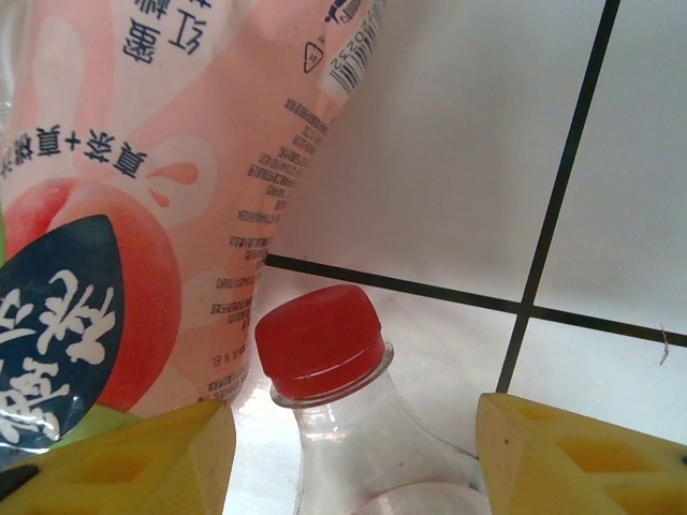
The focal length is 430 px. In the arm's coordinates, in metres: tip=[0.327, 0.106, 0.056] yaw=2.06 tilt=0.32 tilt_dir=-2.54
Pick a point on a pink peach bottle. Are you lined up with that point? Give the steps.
Pink peach bottle: at (107, 215)
Going straight down, the gripper lands at: (353, 402)
Gap right in the image ≈ -0.041 m
Gap up in the image ≈ 0.046 m
Image right, in the arm's axes = (cos(yaw), sin(yaw)) = (cos(2.06), sin(2.06)) = (-0.470, 0.883)
Image up, in the arm's axes = (-sin(yaw), cos(yaw)) = (-0.883, -0.470)
Move = gap right × image right + gap up × image up = -0.041 × (-0.470, 0.883) + 0.046 × (-0.883, -0.470) = (-0.021, -0.058) m
Goal = tip + move = (0.327, 0.106) + (-0.021, -0.058) = (0.306, 0.048) m
Length of the move = √((-0.021)² + (-0.058)²) = 0.062 m
Lined up (within 0.02 m)? 0.062 ≥ 0.02, so no
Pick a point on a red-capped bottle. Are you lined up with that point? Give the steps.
Red-capped bottle: at (322, 350)
Going straight down, the gripper lands at: (353, 402)
Gap right in the image ≈ -0.006 m
Gap up in the image ≈ 0.014 m
Image right, in the arm's axes = (cos(yaw), sin(yaw)) = (cos(2.06), sin(2.06)) = (-0.470, 0.883)
Image up, in the arm's axes = (-sin(yaw), cos(yaw)) = (-0.883, -0.470)
Move = gap right × image right + gap up × image up = -0.006 × (-0.470, 0.883) + 0.014 × (-0.883, -0.470) = (-0.010, -0.012) m
Goal = tip + move = (0.327, 0.106) + (-0.010, -0.012) = (0.317, 0.094) m
Length of the move = √((-0.010)² + (-0.012)²) = 0.016 m
Lined up (within 0.02 m)? 0.016 < 0.02, so yes
